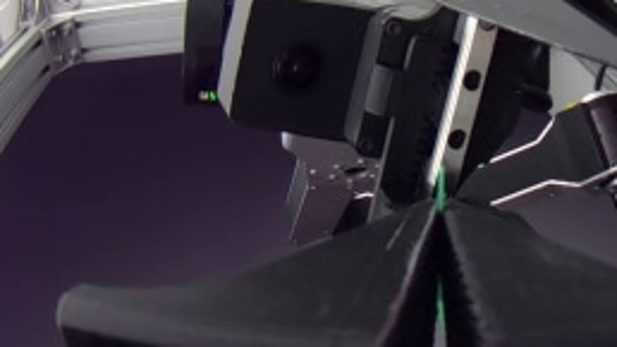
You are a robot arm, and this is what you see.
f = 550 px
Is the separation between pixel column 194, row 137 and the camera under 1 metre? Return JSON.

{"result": false}

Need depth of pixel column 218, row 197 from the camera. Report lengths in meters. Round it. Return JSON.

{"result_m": 1.9}

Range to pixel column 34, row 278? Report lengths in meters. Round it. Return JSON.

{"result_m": 1.6}

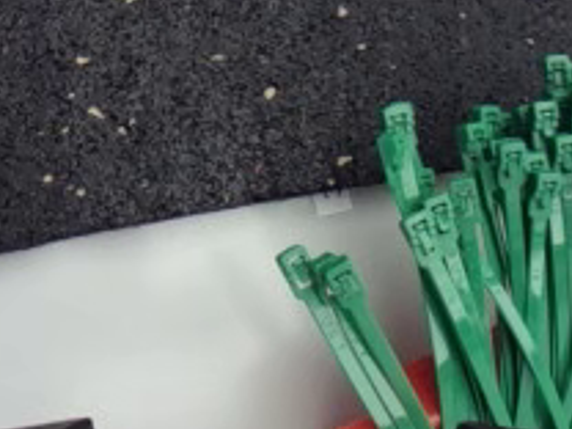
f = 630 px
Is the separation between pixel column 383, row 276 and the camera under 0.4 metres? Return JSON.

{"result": true}

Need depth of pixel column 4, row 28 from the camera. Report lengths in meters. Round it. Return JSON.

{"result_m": 0.2}

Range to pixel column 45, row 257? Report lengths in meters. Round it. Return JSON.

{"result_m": 0.2}

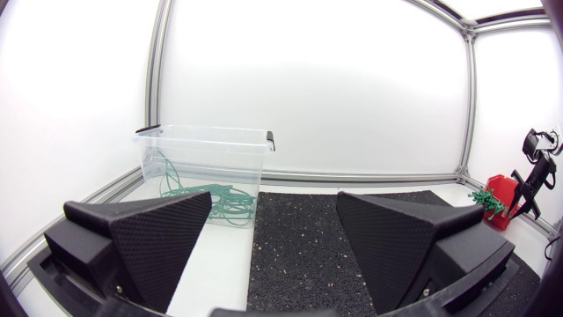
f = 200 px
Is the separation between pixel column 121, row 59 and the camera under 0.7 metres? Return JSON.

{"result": true}

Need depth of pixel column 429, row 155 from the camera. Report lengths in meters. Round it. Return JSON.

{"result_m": 0.7}

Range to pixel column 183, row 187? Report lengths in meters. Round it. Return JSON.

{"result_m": 0.3}

